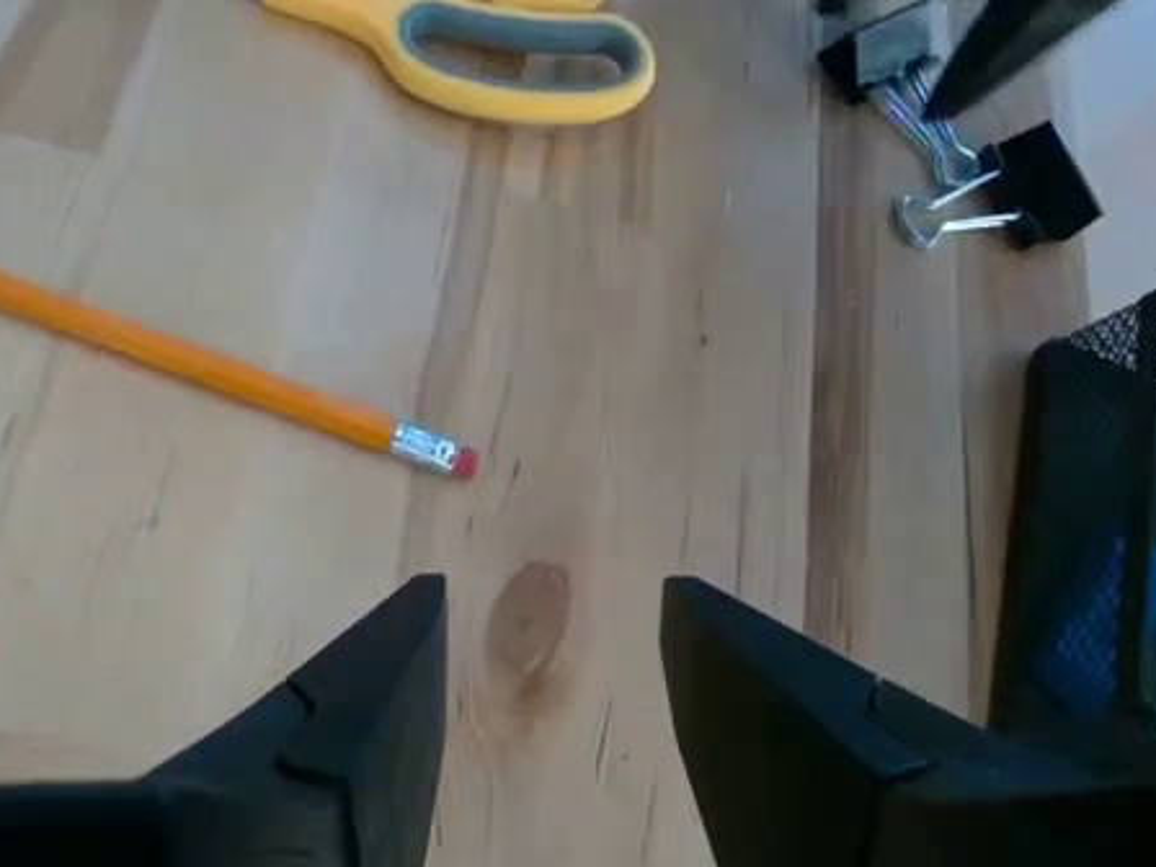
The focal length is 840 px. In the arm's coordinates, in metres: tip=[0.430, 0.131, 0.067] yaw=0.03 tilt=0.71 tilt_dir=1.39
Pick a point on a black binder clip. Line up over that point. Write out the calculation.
Black binder clip: at (1030, 181)
Going straight down, the gripper lands at: (478, 666)
Gap right in the picture ≈ 0.161 m
Gap up in the picture ≈ 0.139 m
Picture right, in the arm's axes = (cos(yaw), sin(yaw)) = (cos(0.03), sin(0.03)) = (1.000, 0.030)
Picture up, in the arm's axes = (-sin(yaw), cos(yaw)) = (-0.030, 1.000)
Move = gap right · picture right + gap up · picture up = 0.161 · (1.000, 0.030) + 0.139 · (-0.030, 1.000) = (0.157, 0.144) m
Target = tip + move = (0.430, 0.131) + (0.157, 0.144) = (0.587, 0.275) m
Distance to move = √(0.157² + 0.144²) = 0.213 m
Lined up to begin with (within 0.02 m)? 0.213 ≥ 0.02, so no
